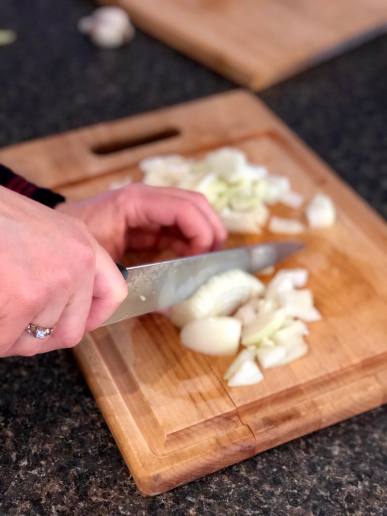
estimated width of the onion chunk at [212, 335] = 31mm
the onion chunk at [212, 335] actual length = 50mm
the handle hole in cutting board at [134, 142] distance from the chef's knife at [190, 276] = 259mm
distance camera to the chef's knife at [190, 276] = 771mm
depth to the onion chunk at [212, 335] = 750mm
